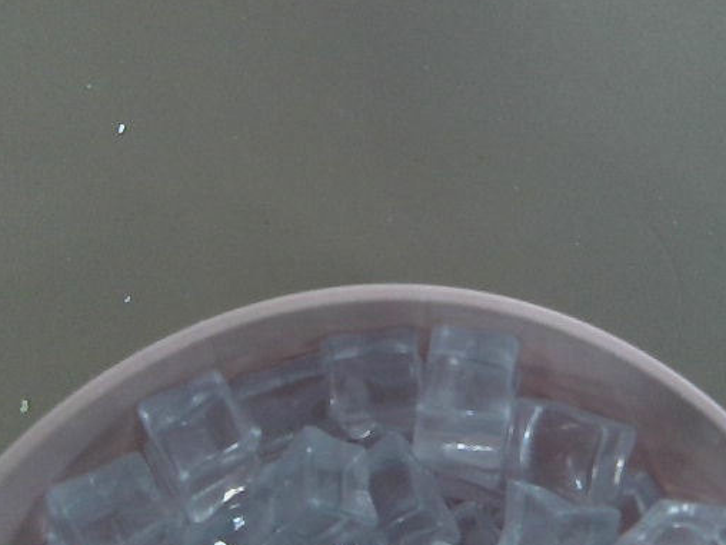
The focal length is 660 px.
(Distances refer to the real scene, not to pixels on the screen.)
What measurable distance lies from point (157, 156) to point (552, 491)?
0.555ft

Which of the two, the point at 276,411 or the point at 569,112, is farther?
the point at 569,112

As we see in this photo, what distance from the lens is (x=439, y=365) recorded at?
144 mm

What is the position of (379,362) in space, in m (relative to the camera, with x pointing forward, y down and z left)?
(0.157, 0.021, -0.004)

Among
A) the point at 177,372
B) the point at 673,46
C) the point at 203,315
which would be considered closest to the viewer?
the point at 177,372

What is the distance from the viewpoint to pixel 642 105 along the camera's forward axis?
250 mm

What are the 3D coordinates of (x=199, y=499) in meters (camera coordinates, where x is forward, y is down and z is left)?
(0.150, 0.051, 0.036)

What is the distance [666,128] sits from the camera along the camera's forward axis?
248 millimetres

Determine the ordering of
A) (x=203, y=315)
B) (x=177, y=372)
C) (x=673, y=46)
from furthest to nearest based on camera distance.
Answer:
1. (x=673, y=46)
2. (x=203, y=315)
3. (x=177, y=372)

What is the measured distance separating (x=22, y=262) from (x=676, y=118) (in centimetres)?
24.2

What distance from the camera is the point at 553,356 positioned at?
0.146 meters

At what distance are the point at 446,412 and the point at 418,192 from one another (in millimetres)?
114

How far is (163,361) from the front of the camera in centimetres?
13.2

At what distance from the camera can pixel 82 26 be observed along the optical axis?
0.798 ft

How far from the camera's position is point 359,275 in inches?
9.20

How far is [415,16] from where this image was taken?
0.823ft

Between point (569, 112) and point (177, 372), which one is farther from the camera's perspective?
point (569, 112)

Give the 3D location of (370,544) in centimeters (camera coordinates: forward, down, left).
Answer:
(16.2, 6.6, -0.2)

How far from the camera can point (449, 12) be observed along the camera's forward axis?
0.826 feet

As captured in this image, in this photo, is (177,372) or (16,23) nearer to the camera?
(177,372)

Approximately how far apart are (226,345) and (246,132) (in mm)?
120

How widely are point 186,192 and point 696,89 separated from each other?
19.6 cm

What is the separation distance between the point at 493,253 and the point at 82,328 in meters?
0.143
